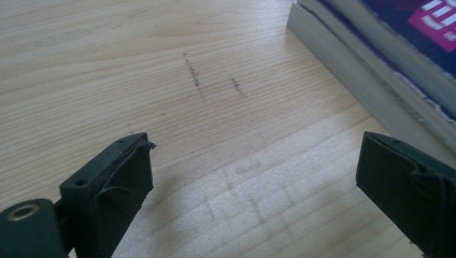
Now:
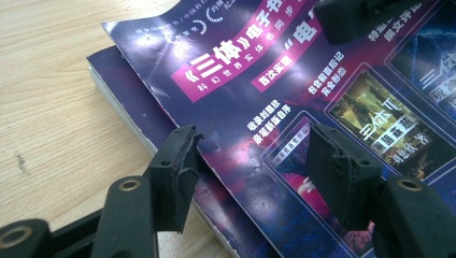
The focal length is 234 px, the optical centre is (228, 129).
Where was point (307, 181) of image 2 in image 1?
moved
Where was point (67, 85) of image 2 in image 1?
[259, 21]
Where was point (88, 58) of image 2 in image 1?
out of view
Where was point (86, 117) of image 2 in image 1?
[284, 53]
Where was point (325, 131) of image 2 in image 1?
on the gripper
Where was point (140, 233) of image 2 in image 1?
on the gripper
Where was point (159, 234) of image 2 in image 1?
hidden
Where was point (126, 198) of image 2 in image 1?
on the gripper
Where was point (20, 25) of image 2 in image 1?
out of view
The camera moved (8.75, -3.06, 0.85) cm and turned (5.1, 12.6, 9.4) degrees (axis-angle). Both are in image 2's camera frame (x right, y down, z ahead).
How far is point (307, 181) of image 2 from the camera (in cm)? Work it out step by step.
Same point in image 1: it moved, so can't triangulate
Depth ≈ 9.6 cm
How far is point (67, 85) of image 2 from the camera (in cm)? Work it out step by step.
Same point in image 1: (259, 21)
Lens distortion: small
Corrected for the turn = (259, 21) rotated by (-5.1, -12.6, -9.4) degrees = (192, 46)
Disparity in x = 192 − 67 = 125 px
Pixels from centre = 192 − 228 = -36 px
Depth = (focal length × move right − pixels from centre × move ahead) ÷ disparity = (234 × 8.75 − (-36) × 0.85) ÷ 125 = (2047.5 − (-30.6)) ÷ 125 = 2078.1 ÷ 125 = 16.6 cm
